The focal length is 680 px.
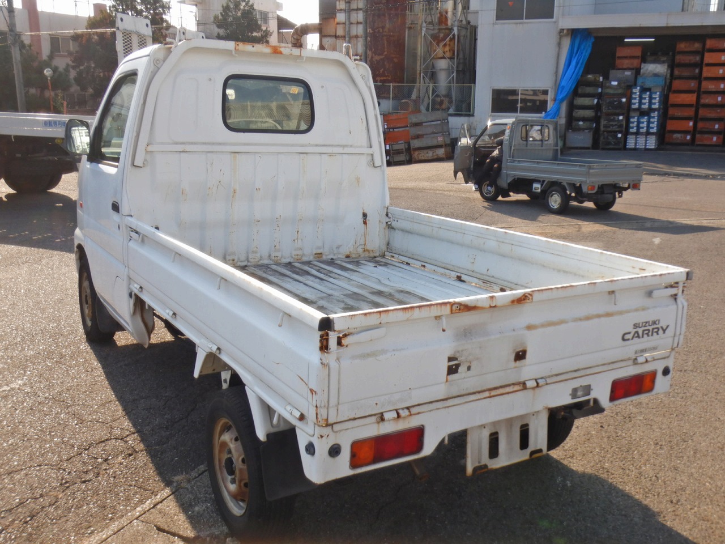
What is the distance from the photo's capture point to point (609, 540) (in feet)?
10.2

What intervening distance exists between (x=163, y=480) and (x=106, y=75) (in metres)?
45.7

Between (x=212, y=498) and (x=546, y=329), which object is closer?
(x=546, y=329)

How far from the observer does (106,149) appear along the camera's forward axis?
16.4 feet

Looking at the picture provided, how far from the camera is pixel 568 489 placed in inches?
140

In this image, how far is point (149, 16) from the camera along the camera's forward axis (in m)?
46.9

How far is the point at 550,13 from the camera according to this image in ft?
80.9

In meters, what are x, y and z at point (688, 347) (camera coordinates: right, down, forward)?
(2.69, 0.62, 5.57)

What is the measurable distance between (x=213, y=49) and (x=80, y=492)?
284 centimetres

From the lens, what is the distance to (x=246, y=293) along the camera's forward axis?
110 inches

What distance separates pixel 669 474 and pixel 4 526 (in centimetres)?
342

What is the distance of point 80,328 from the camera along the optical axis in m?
6.18

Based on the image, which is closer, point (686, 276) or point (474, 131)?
point (686, 276)

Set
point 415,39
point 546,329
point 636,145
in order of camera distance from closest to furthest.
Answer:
1. point 546,329
2. point 636,145
3. point 415,39

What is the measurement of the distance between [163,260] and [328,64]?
2.12 metres

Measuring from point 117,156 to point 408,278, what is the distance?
2.19m

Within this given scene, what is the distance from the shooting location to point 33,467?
12.3 feet

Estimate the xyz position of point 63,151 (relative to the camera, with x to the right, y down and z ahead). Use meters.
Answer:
(-6.09, -2.45, 13.78)

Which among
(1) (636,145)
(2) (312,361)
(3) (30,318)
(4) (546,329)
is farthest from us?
(1) (636,145)

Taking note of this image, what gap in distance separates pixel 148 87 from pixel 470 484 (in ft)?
10.2

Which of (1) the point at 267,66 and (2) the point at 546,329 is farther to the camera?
(1) the point at 267,66

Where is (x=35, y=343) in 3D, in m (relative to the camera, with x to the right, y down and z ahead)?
(-2.76, 0.60, 5.72)

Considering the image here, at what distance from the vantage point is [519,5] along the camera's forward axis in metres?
25.0
